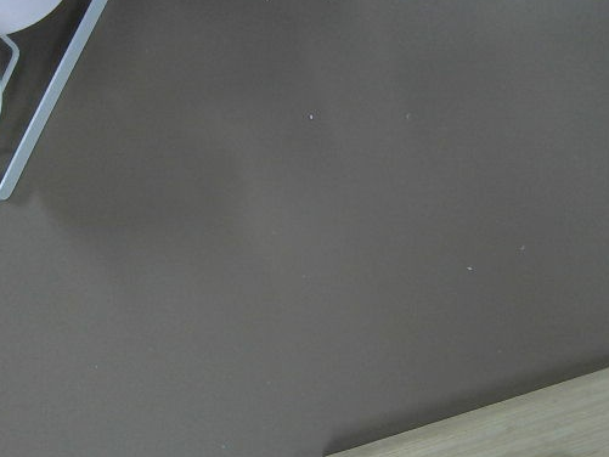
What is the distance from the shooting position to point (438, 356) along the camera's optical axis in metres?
0.343

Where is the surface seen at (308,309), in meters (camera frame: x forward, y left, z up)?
(0.342, -0.002, -0.049)

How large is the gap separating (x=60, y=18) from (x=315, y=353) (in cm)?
25.2

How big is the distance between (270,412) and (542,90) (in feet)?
0.853

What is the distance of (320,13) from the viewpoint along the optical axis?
0.348m

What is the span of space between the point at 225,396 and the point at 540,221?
0.220m

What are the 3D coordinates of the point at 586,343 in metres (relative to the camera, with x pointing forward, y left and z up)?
(0.345, -0.174, -0.071)

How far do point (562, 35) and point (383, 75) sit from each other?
0.118m

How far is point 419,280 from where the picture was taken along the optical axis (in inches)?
13.55

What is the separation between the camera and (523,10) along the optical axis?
1.155ft

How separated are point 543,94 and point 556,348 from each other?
159mm

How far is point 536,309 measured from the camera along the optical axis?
34.5 cm

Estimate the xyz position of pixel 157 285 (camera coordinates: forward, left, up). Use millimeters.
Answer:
(340, 87, -34)

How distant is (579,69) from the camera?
0.352 metres

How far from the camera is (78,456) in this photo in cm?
33.5

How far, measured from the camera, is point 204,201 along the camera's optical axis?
342mm

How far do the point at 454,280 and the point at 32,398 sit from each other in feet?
0.850

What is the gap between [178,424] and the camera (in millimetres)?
337
